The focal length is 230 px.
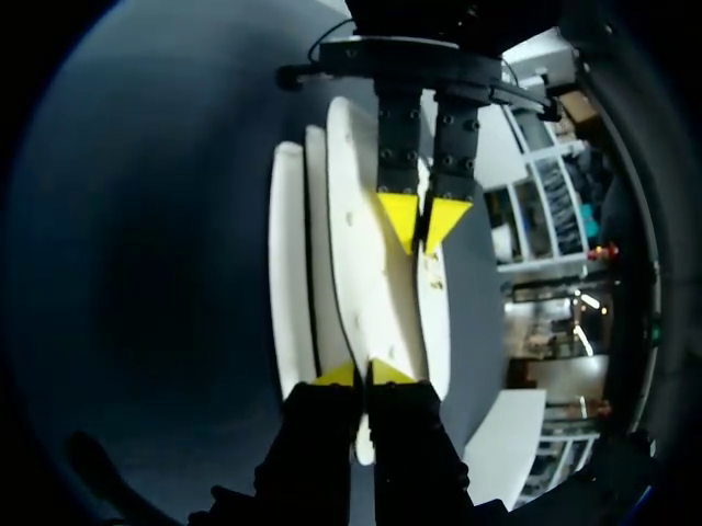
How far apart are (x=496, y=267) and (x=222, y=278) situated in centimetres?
62.1

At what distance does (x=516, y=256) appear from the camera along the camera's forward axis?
2152 mm

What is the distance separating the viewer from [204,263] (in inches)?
4.21

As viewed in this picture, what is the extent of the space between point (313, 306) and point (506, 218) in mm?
2976

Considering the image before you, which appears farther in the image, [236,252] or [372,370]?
[236,252]

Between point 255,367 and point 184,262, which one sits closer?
point 184,262

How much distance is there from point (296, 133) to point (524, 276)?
2.903 metres

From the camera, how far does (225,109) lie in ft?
0.380

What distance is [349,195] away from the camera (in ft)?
0.405

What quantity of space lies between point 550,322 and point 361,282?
4.291 meters

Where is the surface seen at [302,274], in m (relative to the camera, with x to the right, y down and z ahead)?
(-0.037, 0.001, 0.140)

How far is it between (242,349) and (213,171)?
109mm

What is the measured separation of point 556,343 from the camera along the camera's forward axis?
2827 mm

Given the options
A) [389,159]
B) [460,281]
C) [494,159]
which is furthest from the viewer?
[494,159]

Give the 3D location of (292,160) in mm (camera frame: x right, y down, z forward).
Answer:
(-50, -81, 149)

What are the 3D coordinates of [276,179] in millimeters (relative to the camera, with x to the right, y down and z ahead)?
(-57, -63, 140)

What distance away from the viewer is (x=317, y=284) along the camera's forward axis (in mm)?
139

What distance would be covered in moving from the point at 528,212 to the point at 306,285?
3.040m

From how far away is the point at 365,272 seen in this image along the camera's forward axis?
0.126 metres

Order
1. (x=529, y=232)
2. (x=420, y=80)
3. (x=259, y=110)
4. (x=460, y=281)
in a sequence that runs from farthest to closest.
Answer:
(x=529, y=232) → (x=460, y=281) → (x=259, y=110) → (x=420, y=80)

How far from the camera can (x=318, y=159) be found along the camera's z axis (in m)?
0.154

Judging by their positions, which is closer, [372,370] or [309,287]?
[372,370]

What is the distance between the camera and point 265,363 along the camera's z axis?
12.5 cm
